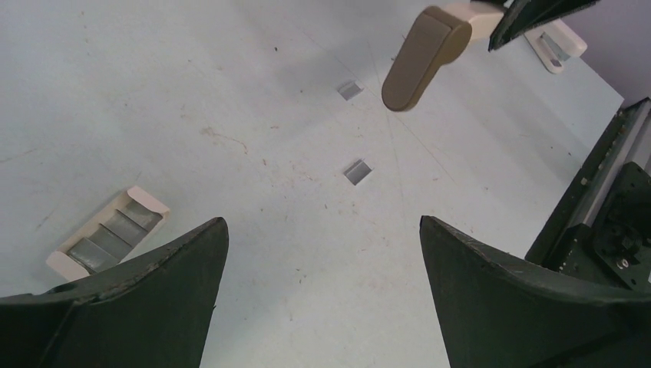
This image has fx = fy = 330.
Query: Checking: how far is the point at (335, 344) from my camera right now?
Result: 23.0 cm
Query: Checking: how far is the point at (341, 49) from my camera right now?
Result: 36.7 cm
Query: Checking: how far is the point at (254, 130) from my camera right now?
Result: 28.4 cm
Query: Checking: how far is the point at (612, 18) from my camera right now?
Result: 54.0 cm
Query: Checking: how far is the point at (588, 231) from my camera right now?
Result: 36.3 cm
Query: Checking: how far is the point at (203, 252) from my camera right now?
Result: 11.8 cm
